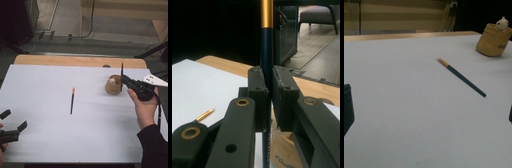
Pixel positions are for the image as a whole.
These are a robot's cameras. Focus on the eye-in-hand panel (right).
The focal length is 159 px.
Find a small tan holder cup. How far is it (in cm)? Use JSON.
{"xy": [494, 40], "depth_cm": 42.8}
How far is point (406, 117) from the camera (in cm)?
21.6
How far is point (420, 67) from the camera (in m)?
0.338
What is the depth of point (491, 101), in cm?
27.4
